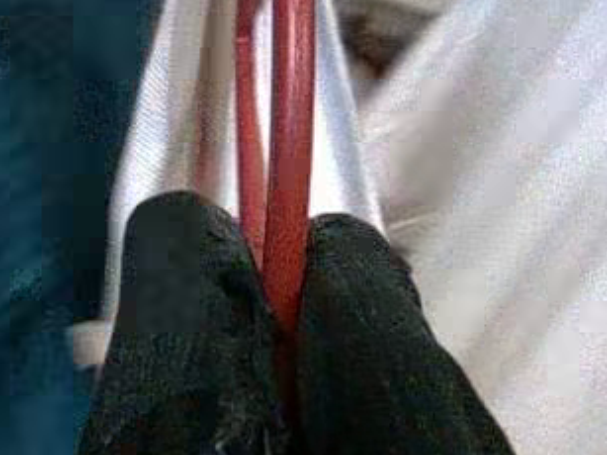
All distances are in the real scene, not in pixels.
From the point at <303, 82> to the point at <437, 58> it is 369 millimetres.
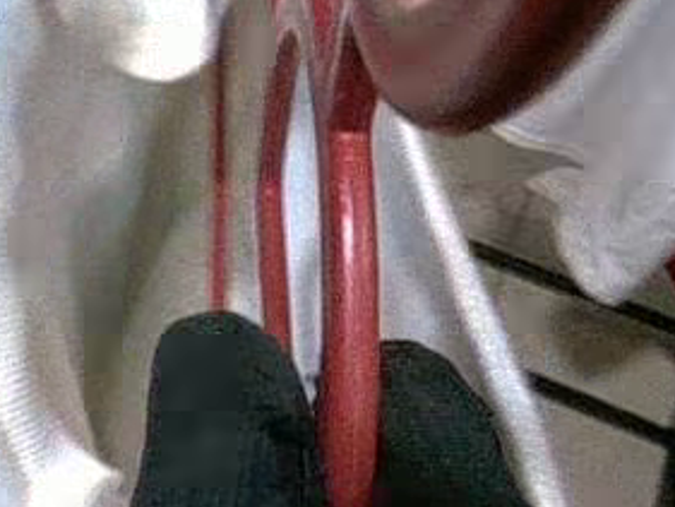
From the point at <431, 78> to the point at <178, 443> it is 31 millimetres.
